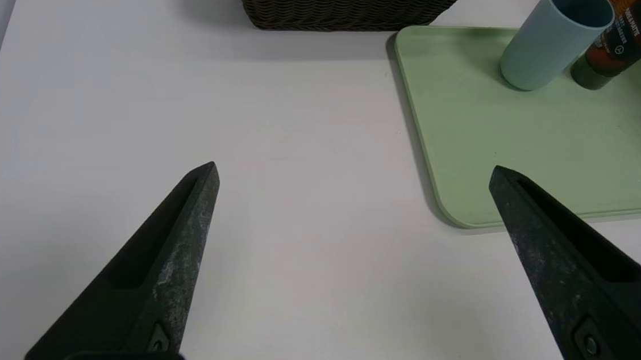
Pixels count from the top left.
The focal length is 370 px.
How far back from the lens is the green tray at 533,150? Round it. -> 41 centimeters
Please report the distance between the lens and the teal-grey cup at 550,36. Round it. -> 38 centimeters
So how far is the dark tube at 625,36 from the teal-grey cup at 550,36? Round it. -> 11 centimeters
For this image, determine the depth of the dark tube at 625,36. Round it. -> 41 centimeters
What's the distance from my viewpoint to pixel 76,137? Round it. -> 35 centimeters
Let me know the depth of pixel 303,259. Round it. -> 32 centimeters
